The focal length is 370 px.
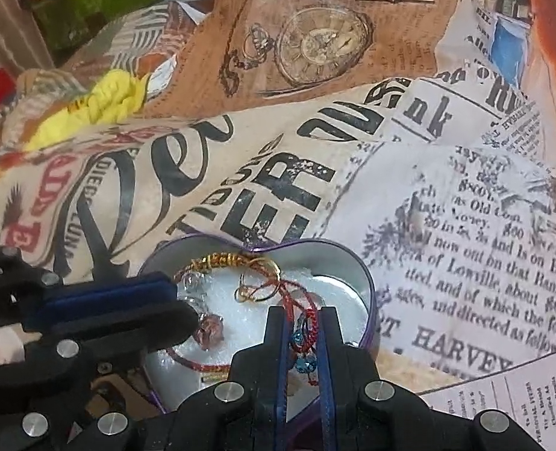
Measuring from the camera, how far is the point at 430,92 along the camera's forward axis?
269 millimetres

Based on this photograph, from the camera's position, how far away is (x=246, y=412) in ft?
0.249

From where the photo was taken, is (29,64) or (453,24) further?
(29,64)

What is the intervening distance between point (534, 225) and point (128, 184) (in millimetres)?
264

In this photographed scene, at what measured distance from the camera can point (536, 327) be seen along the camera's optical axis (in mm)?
138

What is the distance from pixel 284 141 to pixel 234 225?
6.6 cm

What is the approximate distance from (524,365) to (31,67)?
198.6 centimetres

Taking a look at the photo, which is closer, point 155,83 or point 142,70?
point 155,83

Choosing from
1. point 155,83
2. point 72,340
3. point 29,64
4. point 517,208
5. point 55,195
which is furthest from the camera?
point 29,64

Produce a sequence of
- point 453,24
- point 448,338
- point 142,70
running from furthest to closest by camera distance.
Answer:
point 142,70
point 453,24
point 448,338

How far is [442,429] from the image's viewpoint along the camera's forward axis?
67mm

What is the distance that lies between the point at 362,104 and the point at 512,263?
151 mm

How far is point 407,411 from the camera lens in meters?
0.070

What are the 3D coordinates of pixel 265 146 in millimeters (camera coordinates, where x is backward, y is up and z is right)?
(-253, 55, -9)

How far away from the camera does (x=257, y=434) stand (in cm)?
7.0

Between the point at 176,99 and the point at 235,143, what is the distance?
0.290 metres

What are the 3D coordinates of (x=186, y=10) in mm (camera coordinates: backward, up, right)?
(-812, 545, -237)

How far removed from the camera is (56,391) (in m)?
0.081

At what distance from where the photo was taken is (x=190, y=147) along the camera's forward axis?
0.276m

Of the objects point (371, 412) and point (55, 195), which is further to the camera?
point (55, 195)

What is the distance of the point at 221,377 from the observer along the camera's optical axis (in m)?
0.137

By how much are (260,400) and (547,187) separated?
0.203 m

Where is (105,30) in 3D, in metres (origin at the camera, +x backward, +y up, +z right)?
(-0.964, 0.610, -0.550)
